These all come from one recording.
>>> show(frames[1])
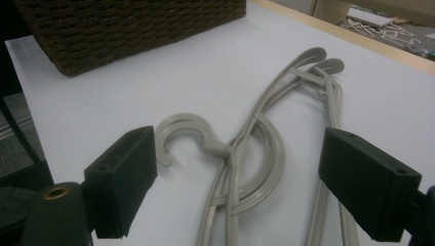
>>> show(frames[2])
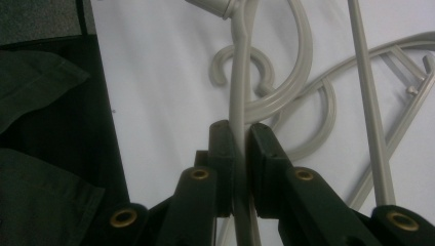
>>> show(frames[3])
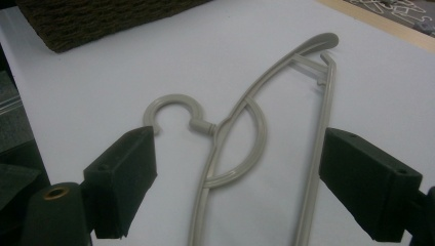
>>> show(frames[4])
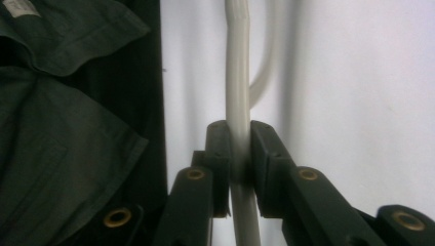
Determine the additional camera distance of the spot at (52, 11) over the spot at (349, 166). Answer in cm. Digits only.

9.1

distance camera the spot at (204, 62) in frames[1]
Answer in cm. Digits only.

36.5

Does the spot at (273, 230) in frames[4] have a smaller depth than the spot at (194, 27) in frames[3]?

Yes.

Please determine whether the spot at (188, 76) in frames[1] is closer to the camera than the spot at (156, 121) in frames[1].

No.

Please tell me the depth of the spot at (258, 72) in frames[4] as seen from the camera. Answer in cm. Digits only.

20.2

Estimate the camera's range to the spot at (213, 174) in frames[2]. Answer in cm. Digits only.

6.9

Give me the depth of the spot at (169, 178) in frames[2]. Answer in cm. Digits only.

18.6

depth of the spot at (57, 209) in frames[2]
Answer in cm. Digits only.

21.6

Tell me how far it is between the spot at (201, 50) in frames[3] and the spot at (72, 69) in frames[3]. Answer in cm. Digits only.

17.9

